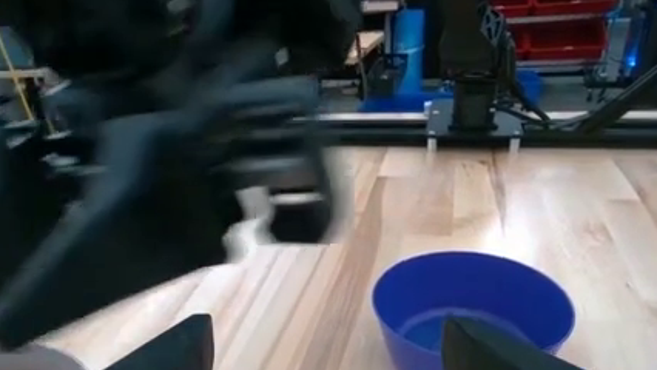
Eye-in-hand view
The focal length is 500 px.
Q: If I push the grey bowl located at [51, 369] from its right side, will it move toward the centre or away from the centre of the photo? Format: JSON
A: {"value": "away from the centre"}
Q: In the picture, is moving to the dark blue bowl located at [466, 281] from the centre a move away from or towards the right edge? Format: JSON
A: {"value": "towards"}
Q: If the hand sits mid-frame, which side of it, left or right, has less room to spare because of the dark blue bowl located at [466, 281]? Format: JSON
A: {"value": "right"}
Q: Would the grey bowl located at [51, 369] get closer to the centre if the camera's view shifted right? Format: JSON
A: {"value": "no"}
